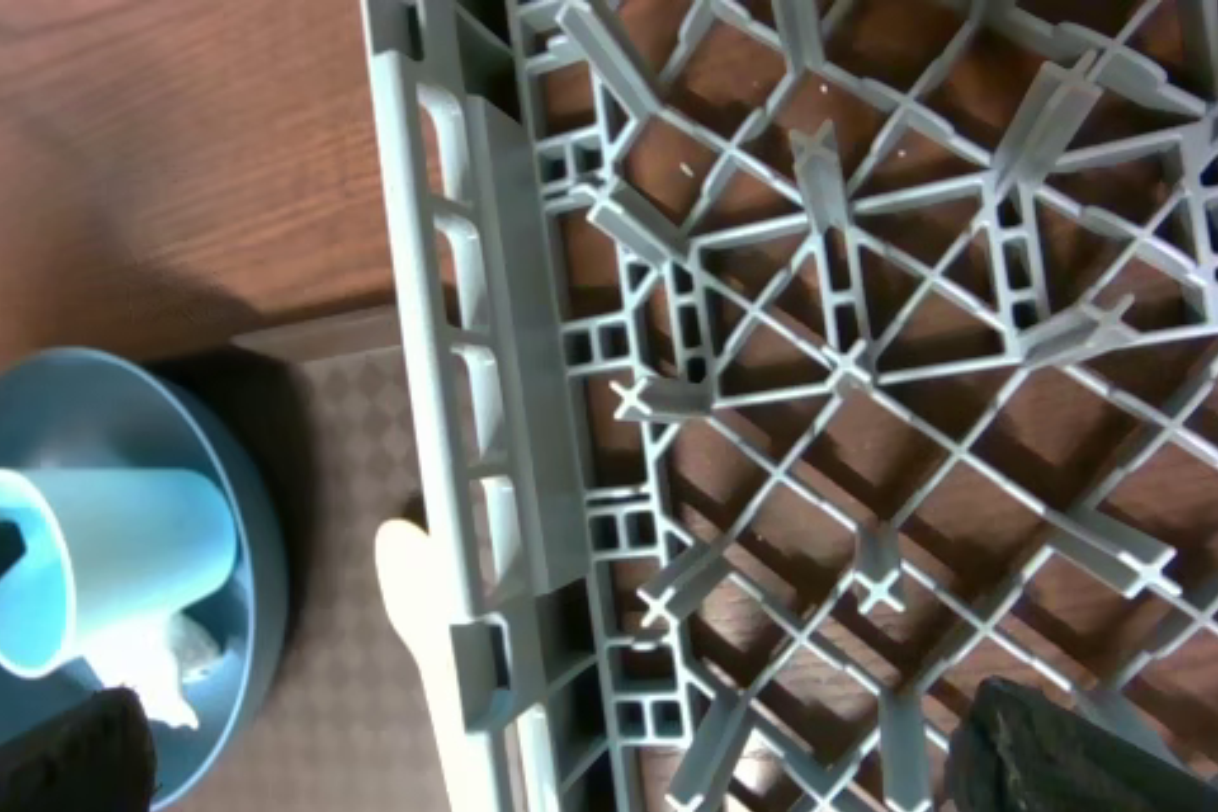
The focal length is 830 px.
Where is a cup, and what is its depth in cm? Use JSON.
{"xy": [128, 531], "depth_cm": 30.2}
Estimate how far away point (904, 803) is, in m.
0.188
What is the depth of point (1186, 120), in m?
0.226
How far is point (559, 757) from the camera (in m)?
0.263
